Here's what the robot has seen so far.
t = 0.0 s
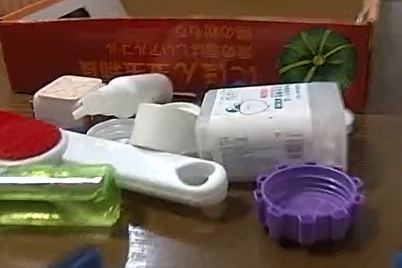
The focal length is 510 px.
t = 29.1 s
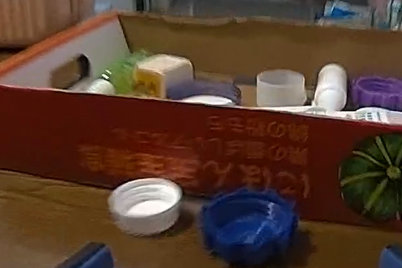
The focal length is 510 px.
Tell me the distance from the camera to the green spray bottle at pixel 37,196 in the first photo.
approx. 9.7 in
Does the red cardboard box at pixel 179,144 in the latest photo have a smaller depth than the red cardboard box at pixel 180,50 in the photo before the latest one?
yes
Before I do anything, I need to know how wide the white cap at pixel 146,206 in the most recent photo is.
approx. 1.7 in
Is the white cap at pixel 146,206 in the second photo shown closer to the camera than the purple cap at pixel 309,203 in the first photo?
no
